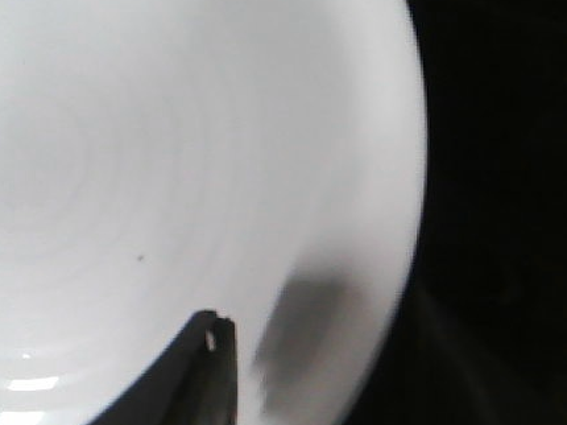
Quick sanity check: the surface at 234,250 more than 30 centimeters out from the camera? no
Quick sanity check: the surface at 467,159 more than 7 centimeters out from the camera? yes
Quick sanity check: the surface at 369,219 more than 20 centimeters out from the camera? no
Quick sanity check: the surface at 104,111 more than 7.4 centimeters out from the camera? yes
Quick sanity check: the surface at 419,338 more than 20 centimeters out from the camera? no
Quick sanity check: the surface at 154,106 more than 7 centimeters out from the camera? yes
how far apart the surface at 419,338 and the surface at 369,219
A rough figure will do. Straight line: 3 centimeters.
